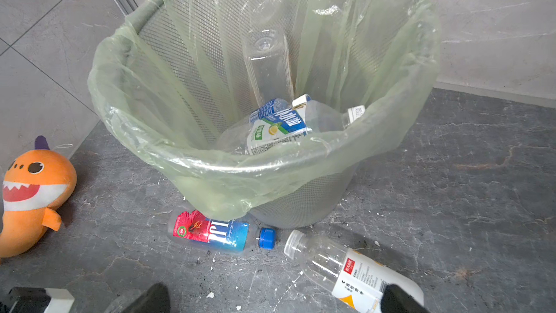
Toward which side of the photo does the white-label bottle located at [353, 270] have to be moved to sit in line with the gripper?
left
The white-label bottle located at [353, 270] remains still. In the picture, must the green-and-blue-label bottle located at [278, 124] travel down or up to get to it?
down
which way does the white-label bottle located at [353, 270] need to move to get to the red-and-blue-label bottle located at [214, 231]? left or right?
left
Which way in the image, up or down, should the robot move the red-and-blue-label bottle located at [214, 231] to put it at the green-and-blue-label bottle located at [278, 124]?
up
Would a 12 centimetres advance of the gripper push its fingertips past the spot where they're even with the green-and-blue-label bottle located at [278, 124]?
no
Would going 7.5 centimetres forward take the gripper's fingertips beyond the white-label bottle located at [353, 270]?
no
